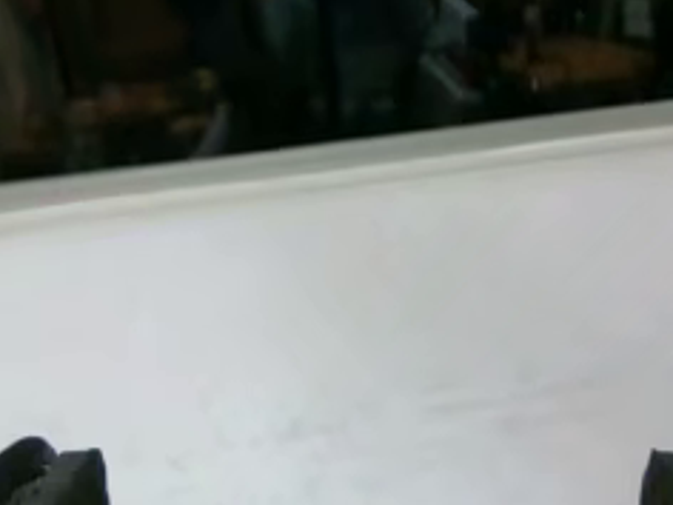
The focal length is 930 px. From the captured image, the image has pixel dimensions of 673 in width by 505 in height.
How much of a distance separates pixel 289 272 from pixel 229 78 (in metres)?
0.165

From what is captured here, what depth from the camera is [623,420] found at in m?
0.857

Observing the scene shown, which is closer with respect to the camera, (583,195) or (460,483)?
(583,195)

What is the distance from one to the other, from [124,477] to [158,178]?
0.835 ft

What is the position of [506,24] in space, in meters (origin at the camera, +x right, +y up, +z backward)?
(0.144, 0.193, -0.767)

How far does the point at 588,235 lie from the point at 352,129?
0.224m

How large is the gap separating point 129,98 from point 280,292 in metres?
0.199

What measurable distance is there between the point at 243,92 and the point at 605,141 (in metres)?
0.307

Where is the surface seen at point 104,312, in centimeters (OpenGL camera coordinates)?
(-18.5, -4.7, -75.8)

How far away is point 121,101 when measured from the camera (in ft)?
2.441

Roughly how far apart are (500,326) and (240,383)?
0.743ft

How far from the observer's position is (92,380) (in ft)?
2.540

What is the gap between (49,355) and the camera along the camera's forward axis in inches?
30.04

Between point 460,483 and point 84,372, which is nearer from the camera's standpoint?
point 84,372

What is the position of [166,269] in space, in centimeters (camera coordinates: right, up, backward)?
(-13.5, -1.2, -75.4)

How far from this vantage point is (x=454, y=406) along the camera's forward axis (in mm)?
825

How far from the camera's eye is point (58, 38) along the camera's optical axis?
2.365 ft

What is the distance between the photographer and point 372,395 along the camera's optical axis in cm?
81.1

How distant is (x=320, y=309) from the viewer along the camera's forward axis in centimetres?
78.1

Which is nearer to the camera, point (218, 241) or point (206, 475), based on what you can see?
point (218, 241)

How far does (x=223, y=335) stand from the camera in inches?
30.57
